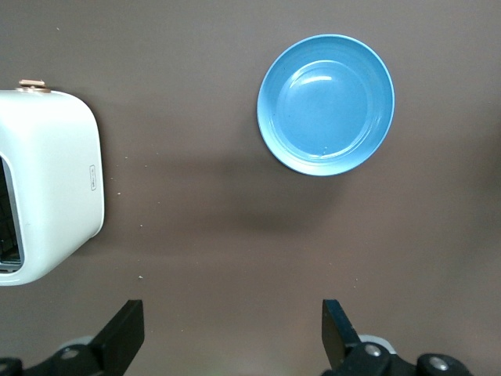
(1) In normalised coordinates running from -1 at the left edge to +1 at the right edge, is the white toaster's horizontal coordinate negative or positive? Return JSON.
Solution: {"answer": "negative"}
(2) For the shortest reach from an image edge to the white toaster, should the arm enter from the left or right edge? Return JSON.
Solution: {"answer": "left"}
